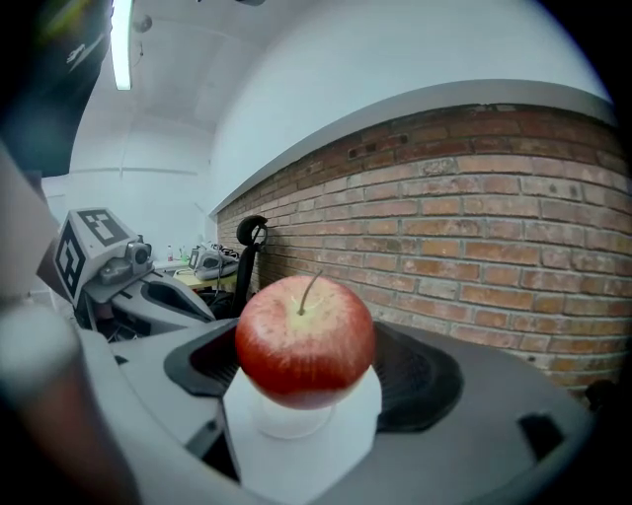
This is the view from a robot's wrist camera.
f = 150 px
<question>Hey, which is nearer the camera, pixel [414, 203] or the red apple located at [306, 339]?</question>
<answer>red apple located at [306, 339]</answer>
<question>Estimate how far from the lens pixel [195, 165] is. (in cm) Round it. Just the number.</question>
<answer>179</answer>
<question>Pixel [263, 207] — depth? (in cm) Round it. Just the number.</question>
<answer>102</answer>
